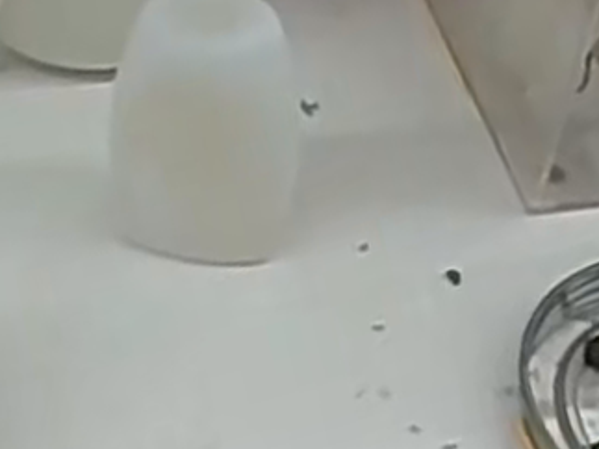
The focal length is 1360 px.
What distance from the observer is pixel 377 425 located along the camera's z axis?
30.3 centimetres

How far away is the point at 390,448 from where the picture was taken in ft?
0.98

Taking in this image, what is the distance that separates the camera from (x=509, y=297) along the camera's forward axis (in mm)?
329

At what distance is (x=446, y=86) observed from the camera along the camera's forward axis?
0.38 m

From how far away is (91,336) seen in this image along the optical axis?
311 mm

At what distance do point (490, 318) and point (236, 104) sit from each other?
0.08 meters

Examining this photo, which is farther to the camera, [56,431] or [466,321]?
[466,321]

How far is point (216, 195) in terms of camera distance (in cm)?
31.3

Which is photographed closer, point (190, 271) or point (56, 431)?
point (56, 431)

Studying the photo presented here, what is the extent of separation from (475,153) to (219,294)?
82mm

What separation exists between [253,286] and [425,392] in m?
0.05

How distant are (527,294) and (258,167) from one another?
0.07 meters

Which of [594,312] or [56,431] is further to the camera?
[594,312]

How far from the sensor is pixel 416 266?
334 mm

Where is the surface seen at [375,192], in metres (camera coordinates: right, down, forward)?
(0.019, -0.008, 0.349)

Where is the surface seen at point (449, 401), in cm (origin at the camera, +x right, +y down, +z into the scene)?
(3.3, 4.0, 30.8)

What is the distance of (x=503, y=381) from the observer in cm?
31.1

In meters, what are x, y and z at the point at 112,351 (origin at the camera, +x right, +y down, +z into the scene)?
(-0.043, 0.029, 0.308)

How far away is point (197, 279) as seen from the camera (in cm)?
32.6

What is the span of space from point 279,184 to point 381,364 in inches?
1.87
